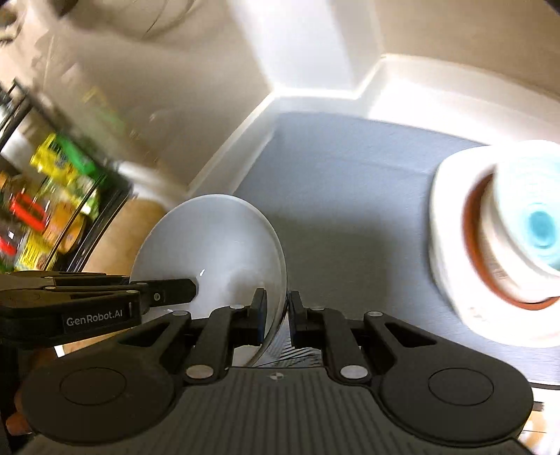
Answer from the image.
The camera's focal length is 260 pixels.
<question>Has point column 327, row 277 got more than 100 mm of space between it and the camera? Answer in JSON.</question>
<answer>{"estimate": true}</answer>
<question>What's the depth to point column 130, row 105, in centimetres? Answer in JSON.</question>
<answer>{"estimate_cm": 22.7}</answer>
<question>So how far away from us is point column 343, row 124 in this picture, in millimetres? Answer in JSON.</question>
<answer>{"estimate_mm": 333}</answer>
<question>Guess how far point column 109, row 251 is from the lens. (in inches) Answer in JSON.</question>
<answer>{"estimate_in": 15.9}</answer>
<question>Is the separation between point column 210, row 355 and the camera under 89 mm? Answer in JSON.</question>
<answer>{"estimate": true}</answer>
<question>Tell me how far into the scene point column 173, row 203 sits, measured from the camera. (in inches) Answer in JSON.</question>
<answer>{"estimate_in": 15.1}</answer>
